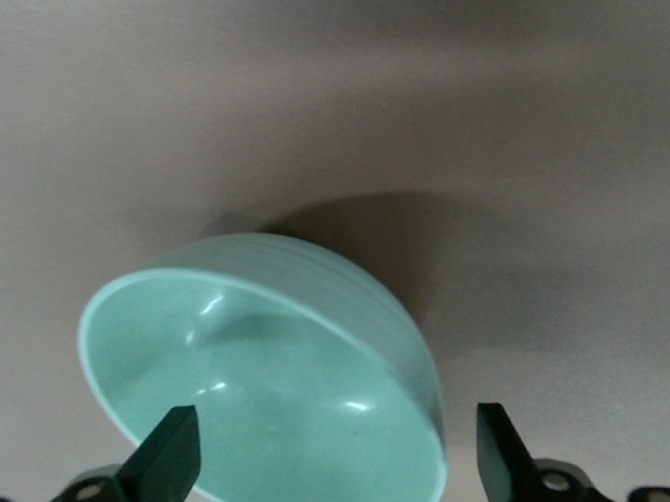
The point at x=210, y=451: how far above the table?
Roughly 4.0 cm
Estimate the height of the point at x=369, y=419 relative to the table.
Roughly 1.7 cm
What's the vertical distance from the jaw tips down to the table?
Roughly 4.6 cm
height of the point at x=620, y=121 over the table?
Roughly 0.0 cm
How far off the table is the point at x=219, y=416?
Roughly 2.7 cm
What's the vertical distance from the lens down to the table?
Roughly 14.3 cm
